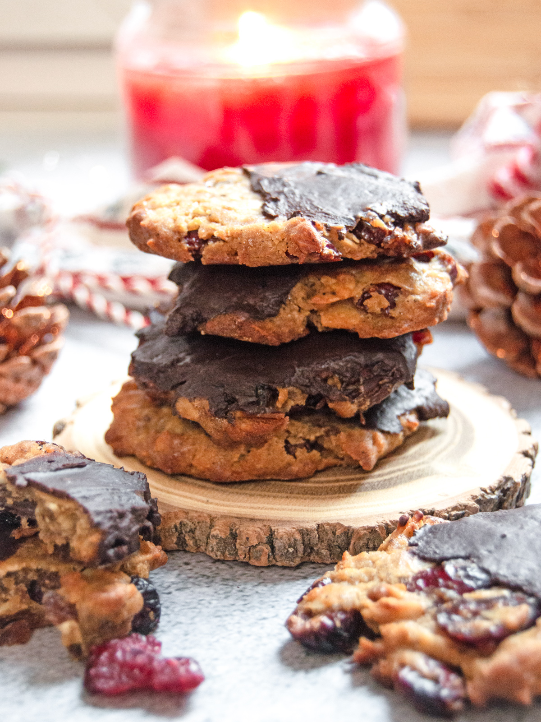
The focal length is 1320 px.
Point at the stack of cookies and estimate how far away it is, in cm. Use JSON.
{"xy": [285, 321], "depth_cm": 28.0}
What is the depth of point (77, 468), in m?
0.259
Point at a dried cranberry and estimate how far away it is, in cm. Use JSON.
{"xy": [138, 668], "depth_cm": 24.3}
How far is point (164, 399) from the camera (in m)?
0.298
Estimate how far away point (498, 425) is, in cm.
31.1
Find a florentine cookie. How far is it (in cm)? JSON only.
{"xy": [278, 449], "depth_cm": 28.6}
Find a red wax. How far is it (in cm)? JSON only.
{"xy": [268, 115], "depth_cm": 42.1}
